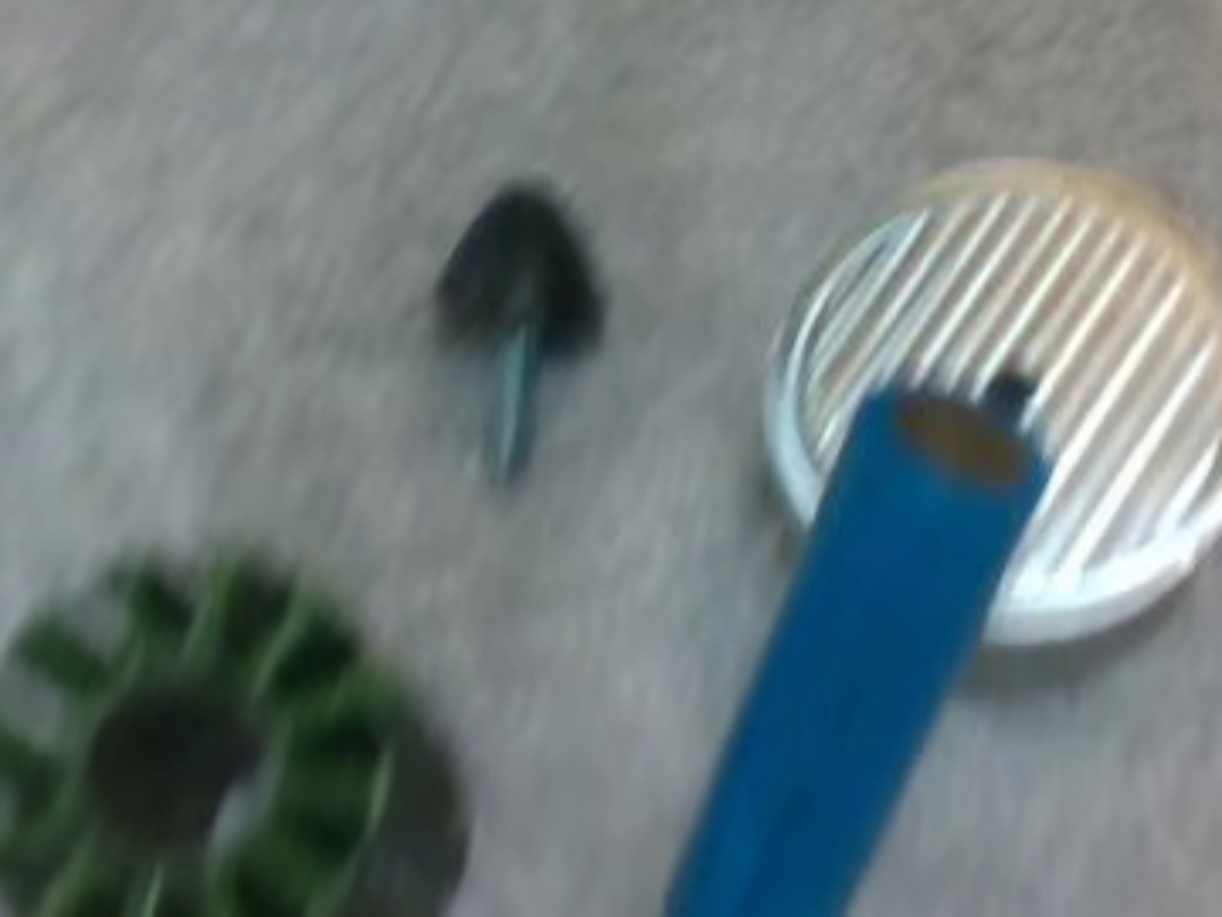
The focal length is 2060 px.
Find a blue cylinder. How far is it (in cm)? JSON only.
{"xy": [935, 490], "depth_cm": 17.1}
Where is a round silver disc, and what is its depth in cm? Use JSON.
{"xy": [1053, 276], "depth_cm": 20.2}
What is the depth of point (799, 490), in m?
0.204
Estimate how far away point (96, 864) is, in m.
0.180
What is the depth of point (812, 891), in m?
0.197
